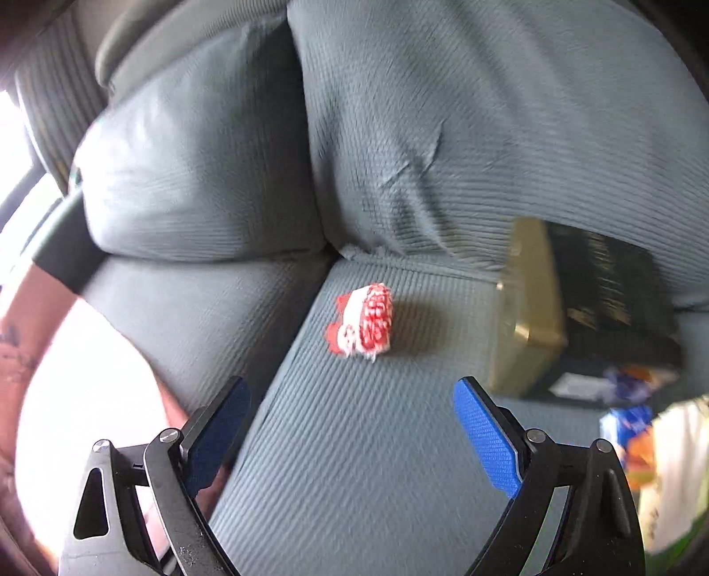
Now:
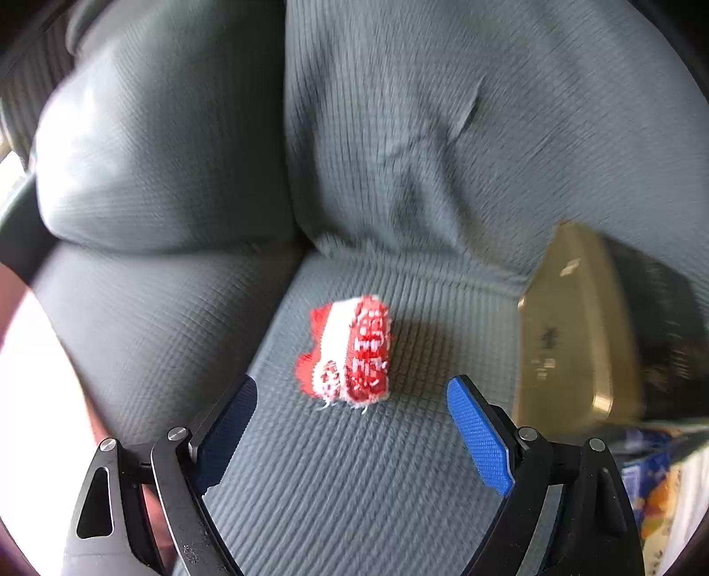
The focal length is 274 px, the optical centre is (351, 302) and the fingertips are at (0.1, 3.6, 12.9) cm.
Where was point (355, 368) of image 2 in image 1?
[365, 326]
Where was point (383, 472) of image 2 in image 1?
[388, 406]
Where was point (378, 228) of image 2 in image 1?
[385, 238]
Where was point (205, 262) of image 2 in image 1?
[254, 268]
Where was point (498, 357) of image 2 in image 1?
[479, 325]
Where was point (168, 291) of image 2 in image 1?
[223, 289]
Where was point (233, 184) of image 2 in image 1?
[276, 209]
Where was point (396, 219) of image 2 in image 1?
[396, 230]
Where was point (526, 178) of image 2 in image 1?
[483, 191]
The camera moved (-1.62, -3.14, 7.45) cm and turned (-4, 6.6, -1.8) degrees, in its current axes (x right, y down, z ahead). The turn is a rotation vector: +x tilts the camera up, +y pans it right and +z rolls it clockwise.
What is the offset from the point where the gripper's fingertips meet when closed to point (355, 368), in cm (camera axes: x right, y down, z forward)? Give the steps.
Same point in image 1: (365, 326)
Lens distortion: small
Corrected for the turn = (365, 326) rotated by (4, -6.6, 1.8) degrees = (333, 307)
Disparity in y = 307 - 368 = -61 px
Pixels from centre = 307 - 302 = 5 px
Depth = (focal length * move down - pixels from centre * move ahead) / disparity = (274 * (-3.14) - 5 * 7.45) / (-61) = (-860.36 - 37.25) / (-61) = -897.61 / (-61) = 14.7 cm
Right of the camera = (x - centre x) * depth / focal length = (355 - 351) * 14.7 / 274 = 0.2 cm
Down from the camera = (y - centre y) * depth / focal length = (368 - 302) * 14.7 / 274 = 3.5 cm
From the fingertips = (right, down, depth) - fingertips = (0.2, 3.5, 14.7) - (0.1, 3.6, 12.9) = (0.1, -0.1, 1.8) cm
Would the fingertips close on that exact spot? no
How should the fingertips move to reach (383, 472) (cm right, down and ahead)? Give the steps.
Same point in image 1: (388, 406)
Lens distortion: too large to triangulate
Depth ≈ 14.1 cm
Right of the camera ≈ 1.9 cm
Down from the camera ≈ 10.1 cm
From the fingertips = (right, down, depth) - fingertips = (1.9, 10.1, 14.1) - (0.1, 3.6, 12.9) = (1.8, 6.5, 1.2) cm
Would the fingertips close on that exact spot? no
